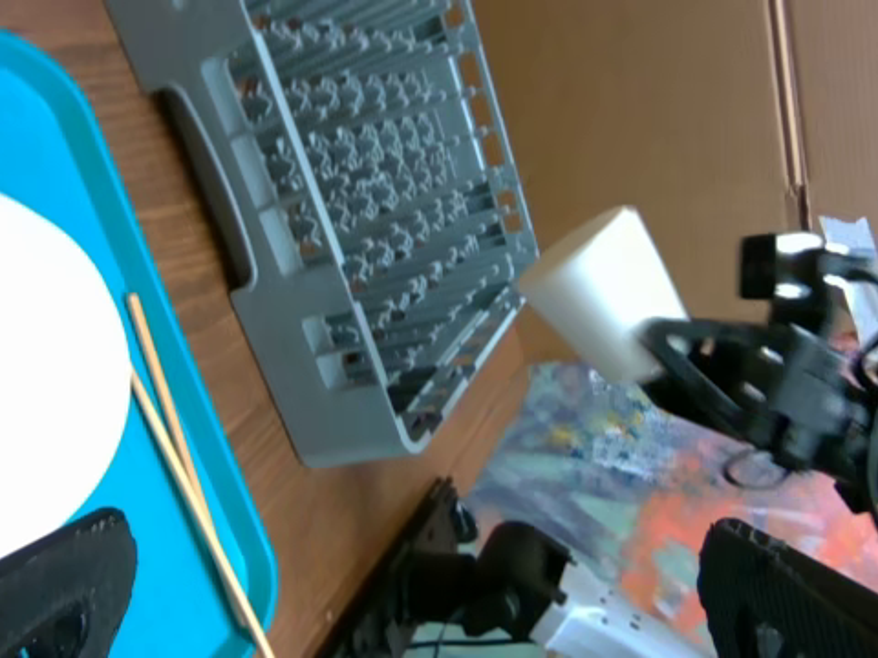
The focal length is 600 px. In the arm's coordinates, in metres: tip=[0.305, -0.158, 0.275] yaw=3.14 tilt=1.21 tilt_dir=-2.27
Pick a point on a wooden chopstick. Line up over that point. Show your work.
Wooden chopstick: at (180, 466)
Where the gripper would land: left of the image
Gap right in the image ≈ 0.173 m
Gap up in the image ≈ 0.045 m
Image right, in the arm's axes = (cos(yaw), sin(yaw)) = (cos(3.14), sin(3.14)) = (-1.000, 0.002)
Image up, in the arm's axes = (-sin(yaw), cos(yaw)) = (-0.002, -1.000)
Move = gap right × image right + gap up × image up = 0.173 × (-1.000, 0.002) + 0.045 × (-0.002, -1.000) = (-0.173, -0.045) m
Goal = tip + move = (0.305, -0.158) + (-0.173, -0.045) = (0.132, -0.203) m
Length of the move = √((-0.173)² + (-0.045)²) = 0.179 m
Lined up before moving (within 0.02 m)? 0.179 ≥ 0.02, so no
